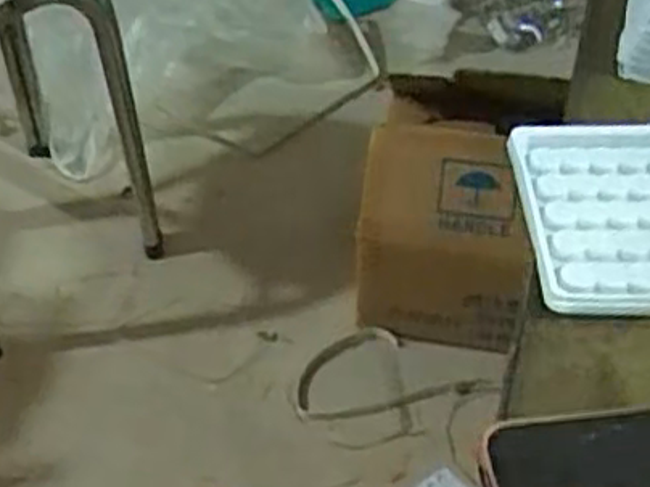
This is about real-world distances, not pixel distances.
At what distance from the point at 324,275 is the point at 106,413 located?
356 mm

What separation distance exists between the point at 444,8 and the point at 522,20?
140 mm

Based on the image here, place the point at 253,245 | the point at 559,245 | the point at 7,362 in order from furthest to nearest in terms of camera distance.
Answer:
the point at 253,245, the point at 7,362, the point at 559,245

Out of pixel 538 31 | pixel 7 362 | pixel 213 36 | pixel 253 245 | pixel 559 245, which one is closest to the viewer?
pixel 559 245

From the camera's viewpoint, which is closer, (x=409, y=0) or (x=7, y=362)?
(x=7, y=362)

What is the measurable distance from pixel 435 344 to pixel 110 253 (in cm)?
46.0

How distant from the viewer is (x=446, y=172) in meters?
1.133

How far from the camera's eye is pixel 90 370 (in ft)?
4.023

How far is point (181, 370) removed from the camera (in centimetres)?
124.1

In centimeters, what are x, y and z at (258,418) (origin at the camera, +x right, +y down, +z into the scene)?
(-8.1, 21.1, 119.5)

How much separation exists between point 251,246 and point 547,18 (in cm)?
68.2

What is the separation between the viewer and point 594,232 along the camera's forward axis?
15.28 inches

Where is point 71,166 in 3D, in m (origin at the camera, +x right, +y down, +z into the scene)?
(-0.381, -0.116, 1.455)

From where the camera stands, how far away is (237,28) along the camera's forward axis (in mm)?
1564

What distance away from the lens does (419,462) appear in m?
1.177

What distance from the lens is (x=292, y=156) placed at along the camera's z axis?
4.932 feet

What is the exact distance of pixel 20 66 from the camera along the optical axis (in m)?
1.479

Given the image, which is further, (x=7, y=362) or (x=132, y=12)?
(x=132, y=12)

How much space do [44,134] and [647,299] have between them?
1.259 meters

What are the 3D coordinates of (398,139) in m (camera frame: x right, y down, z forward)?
(0.083, -0.121, 1.156)

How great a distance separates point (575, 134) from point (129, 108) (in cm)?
97.0

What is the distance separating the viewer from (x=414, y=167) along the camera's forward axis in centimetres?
115.0
